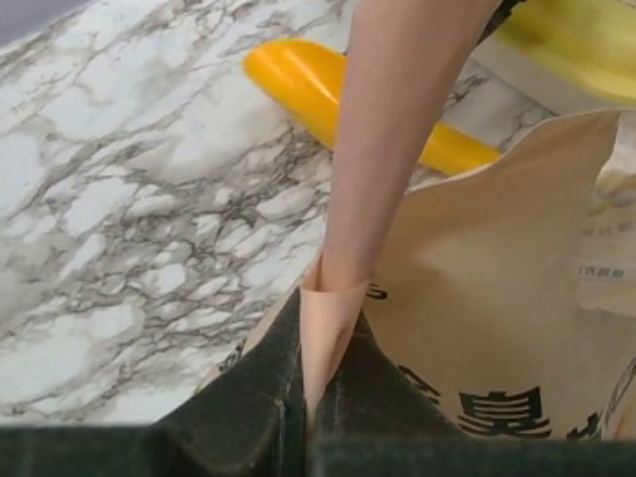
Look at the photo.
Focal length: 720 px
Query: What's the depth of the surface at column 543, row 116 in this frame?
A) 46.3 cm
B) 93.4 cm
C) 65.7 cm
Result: A
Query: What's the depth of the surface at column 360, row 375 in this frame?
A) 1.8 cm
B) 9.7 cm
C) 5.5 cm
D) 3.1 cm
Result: B
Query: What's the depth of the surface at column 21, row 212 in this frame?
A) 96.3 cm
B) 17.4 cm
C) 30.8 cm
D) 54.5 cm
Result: D
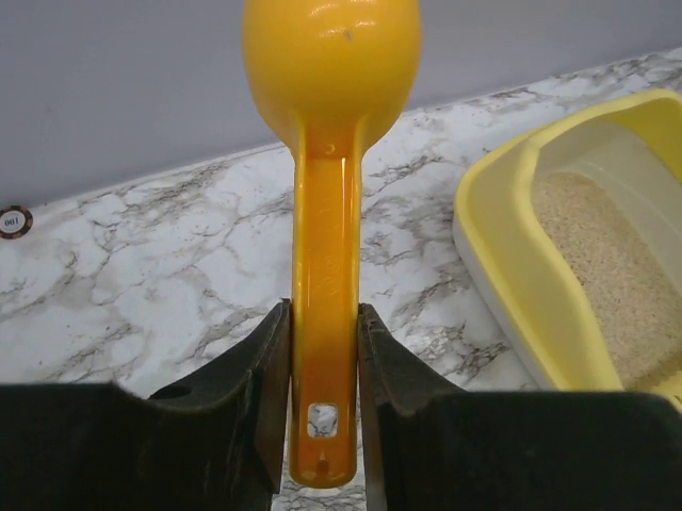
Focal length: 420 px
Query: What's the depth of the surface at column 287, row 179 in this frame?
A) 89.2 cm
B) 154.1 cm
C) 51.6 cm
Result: C
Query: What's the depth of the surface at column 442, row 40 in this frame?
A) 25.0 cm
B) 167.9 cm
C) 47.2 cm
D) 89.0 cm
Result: C
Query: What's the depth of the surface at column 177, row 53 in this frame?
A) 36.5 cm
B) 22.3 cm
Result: A
